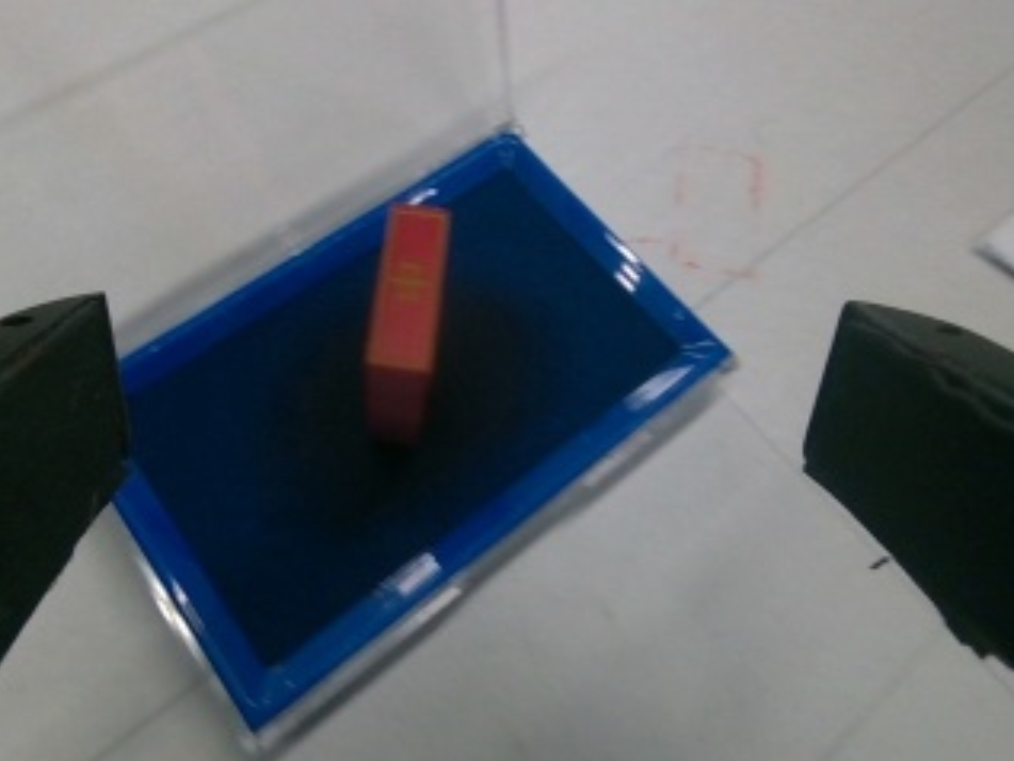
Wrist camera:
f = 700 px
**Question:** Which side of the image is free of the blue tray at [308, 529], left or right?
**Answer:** right

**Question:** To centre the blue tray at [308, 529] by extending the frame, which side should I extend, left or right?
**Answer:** left

